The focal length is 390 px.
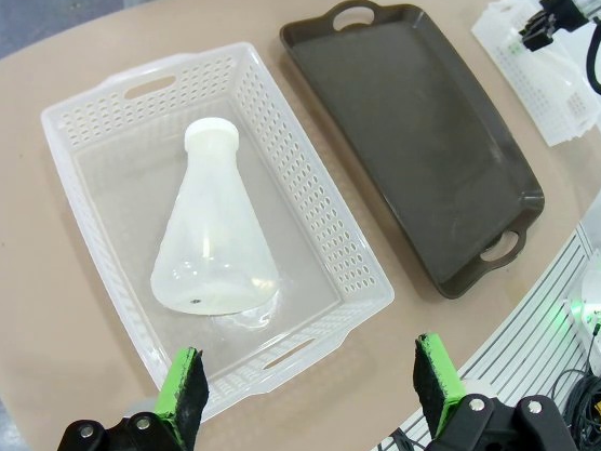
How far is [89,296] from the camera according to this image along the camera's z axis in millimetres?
323

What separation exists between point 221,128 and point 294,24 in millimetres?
203

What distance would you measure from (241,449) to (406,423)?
31.4 cm

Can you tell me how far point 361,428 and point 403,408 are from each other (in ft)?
0.186

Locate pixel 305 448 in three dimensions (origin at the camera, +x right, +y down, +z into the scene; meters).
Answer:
(0.006, 0.224, 0.351)

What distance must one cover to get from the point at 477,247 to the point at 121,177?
437 millimetres

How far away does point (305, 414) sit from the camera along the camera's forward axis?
0.361 m

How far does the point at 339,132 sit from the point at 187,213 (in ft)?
0.768

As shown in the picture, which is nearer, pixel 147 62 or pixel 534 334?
pixel 147 62

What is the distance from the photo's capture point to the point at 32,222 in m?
0.320

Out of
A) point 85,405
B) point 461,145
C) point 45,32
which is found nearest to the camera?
point 85,405

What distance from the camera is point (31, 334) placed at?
29.4 cm

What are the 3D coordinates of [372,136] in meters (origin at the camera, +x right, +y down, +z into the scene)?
(0.089, -0.110, 0.471)

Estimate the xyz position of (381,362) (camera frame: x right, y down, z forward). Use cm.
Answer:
(8.8, 14.8, 40.2)

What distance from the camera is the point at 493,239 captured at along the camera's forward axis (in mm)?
499

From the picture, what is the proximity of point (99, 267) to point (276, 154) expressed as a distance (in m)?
0.210

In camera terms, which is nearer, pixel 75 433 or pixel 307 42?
pixel 75 433

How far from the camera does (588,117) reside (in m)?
0.622

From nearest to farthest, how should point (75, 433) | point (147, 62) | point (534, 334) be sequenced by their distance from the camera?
1. point (75, 433)
2. point (147, 62)
3. point (534, 334)

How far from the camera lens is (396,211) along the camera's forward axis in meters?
0.427

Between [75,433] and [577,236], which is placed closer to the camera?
[75,433]

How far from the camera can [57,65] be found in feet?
1.197

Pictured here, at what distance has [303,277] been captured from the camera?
397 millimetres
